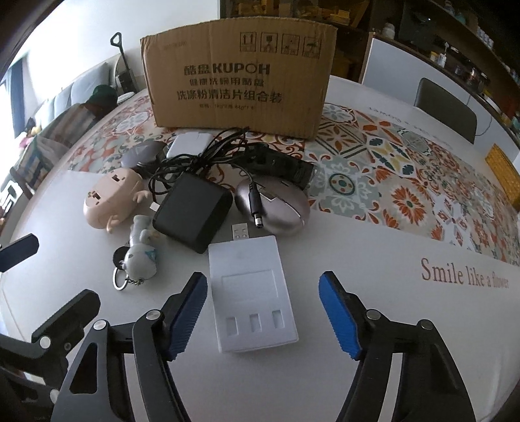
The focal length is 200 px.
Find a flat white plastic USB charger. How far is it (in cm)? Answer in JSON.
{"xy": [251, 292], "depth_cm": 12.0}
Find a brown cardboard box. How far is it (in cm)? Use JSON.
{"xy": [240, 78], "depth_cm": 17.6}
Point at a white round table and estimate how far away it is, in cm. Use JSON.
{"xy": [373, 259], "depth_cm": 15.1}
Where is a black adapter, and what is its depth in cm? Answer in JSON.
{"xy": [192, 212], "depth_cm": 13.5}
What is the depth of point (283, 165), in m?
0.16
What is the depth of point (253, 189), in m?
0.14
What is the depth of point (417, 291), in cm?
13.4
